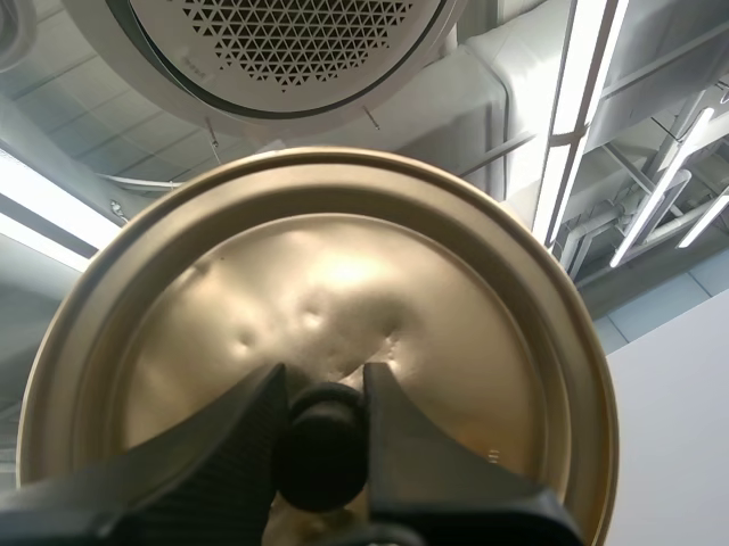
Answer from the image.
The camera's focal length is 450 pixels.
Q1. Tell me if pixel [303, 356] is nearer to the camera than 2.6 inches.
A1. no

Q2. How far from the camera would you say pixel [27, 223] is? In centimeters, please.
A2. roughly 129.0 centimeters

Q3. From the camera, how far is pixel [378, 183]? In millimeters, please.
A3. roughly 138 millimeters

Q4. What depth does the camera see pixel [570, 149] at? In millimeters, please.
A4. roughly 1777 millimeters

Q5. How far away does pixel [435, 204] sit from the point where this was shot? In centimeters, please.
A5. roughly 13.8 centimeters

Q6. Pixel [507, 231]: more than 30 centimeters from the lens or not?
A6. no

